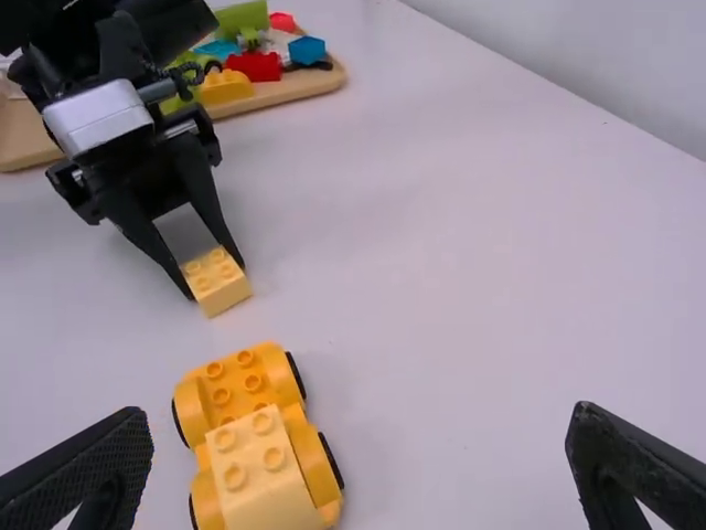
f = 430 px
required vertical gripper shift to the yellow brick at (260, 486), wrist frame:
down by 7.4 centimetres
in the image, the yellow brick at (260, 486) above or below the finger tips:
below
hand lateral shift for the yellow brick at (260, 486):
left by 3.7 centimetres
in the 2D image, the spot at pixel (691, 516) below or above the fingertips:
below
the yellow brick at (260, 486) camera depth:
16.5 centimetres
